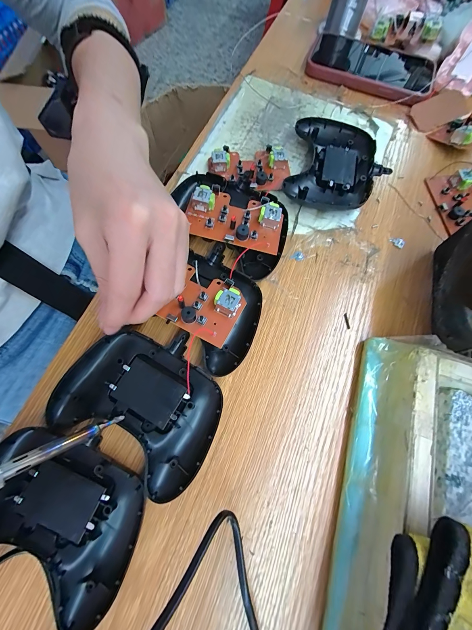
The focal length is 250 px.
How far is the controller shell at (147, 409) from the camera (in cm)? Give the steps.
Endpoints: (73, 364), (205, 459)
Physical size ≈ 13.0 cm
Size in the image = √((205 - 73)² + (459 - 364)²) = 163 px
Distance from the camera = focal length × physical size / size in the image = 250 × 13.0 / 163 = 19.9 cm
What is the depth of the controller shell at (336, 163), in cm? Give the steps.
Endpoints: (295, 174), (391, 174)
Physical size ≈ 10.8 cm
Size in the image = 391 - 295 = 96 px
Distance from the camera = focal length × physical size / size in the image = 250 × 10.8 / 96 = 28.1 cm
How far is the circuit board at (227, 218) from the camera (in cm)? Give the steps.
Endpoints: (186, 207), (281, 231)
Physical size ≈ 9.2 cm
Size in the image = √((281 - 186)² + (231 - 207)²) = 98 px
Distance from the camera = focal length × physical size / size in the image = 250 × 9.2 / 98 = 23.5 cm
